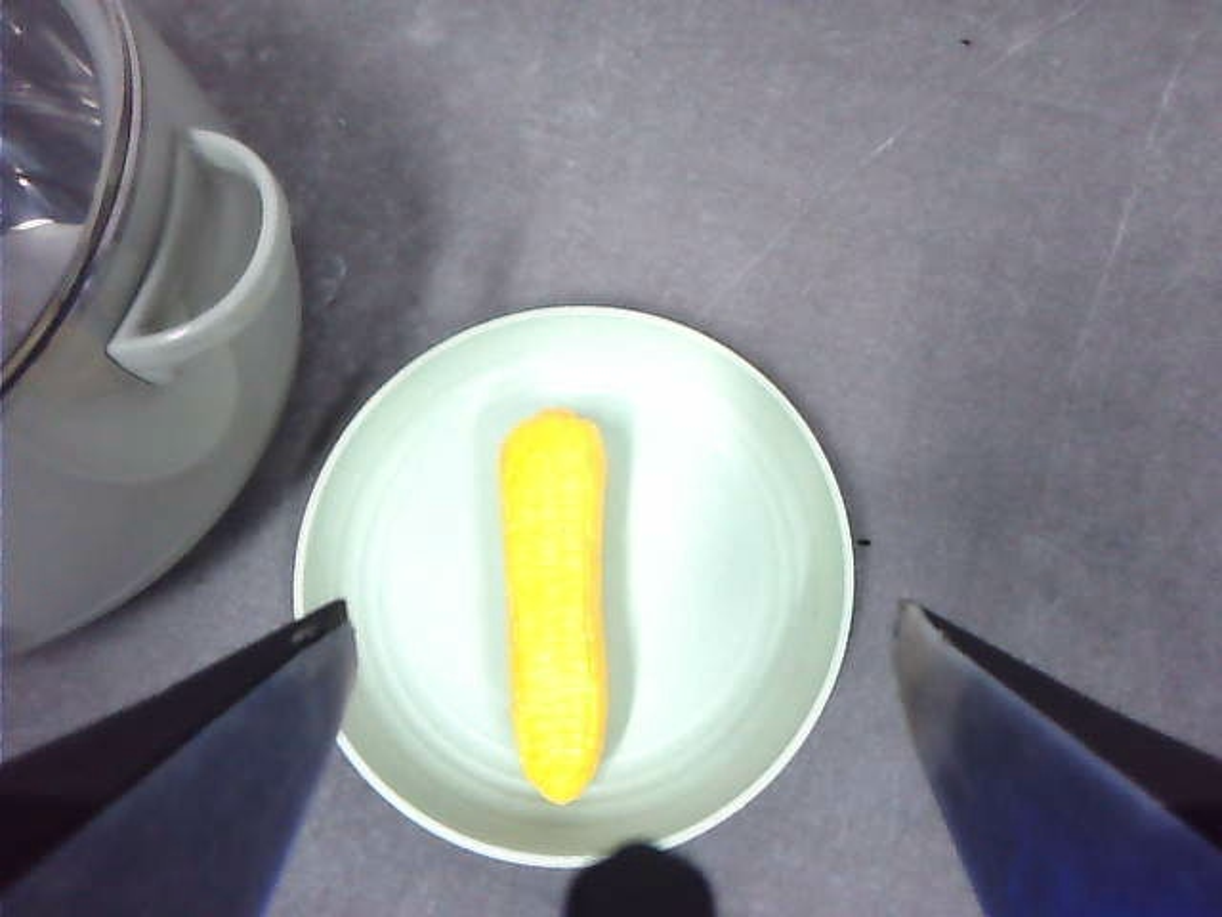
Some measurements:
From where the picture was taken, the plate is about 327 mm away.
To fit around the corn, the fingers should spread 33 mm.
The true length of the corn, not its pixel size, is 134 mm.
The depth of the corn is 291 mm.
